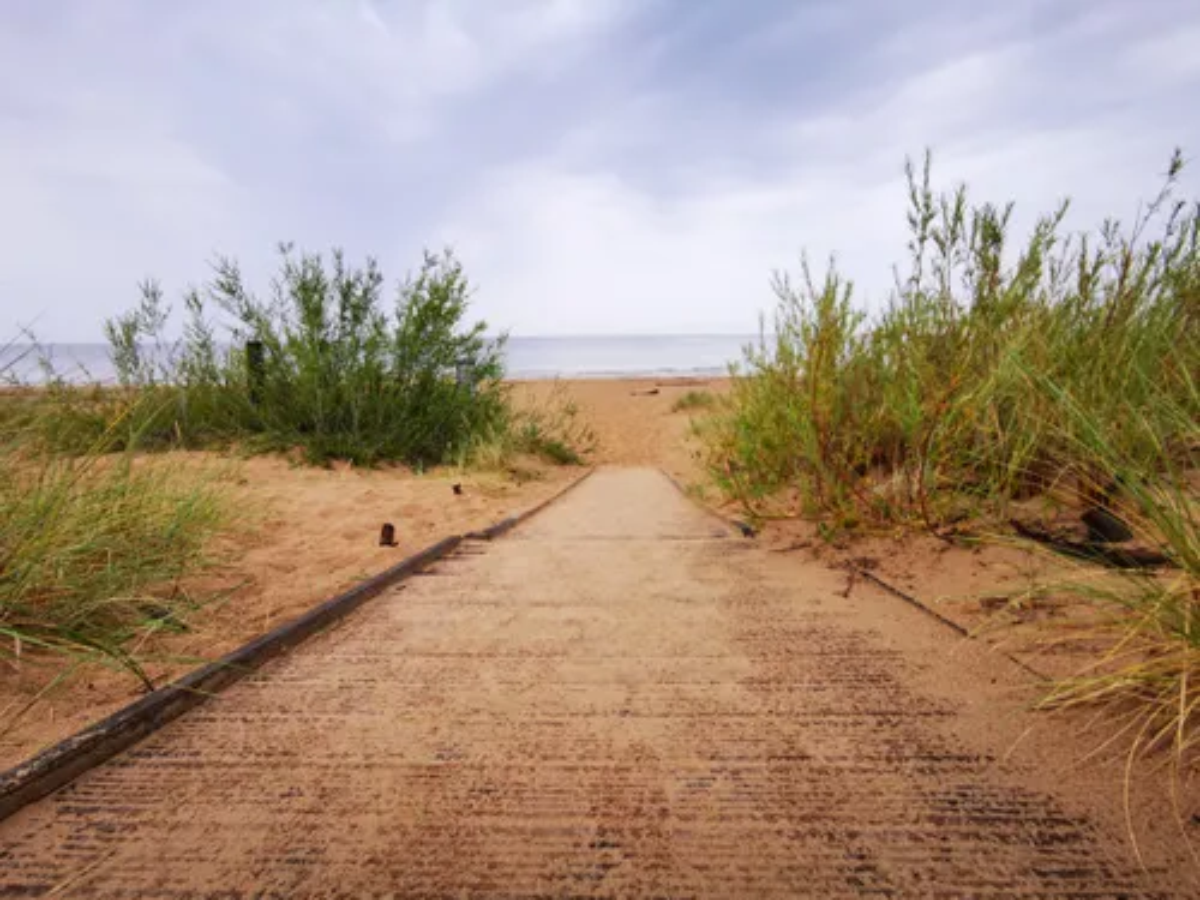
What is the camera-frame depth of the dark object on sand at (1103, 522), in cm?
304.2
